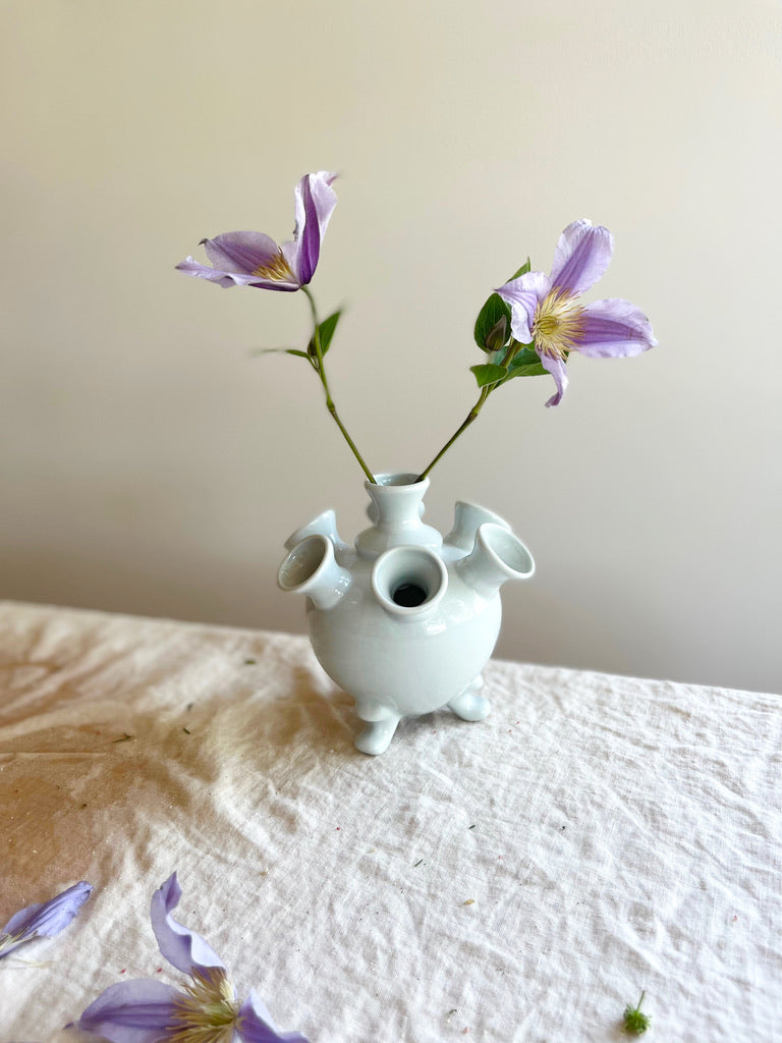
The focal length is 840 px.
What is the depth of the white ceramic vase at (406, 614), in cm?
72.8
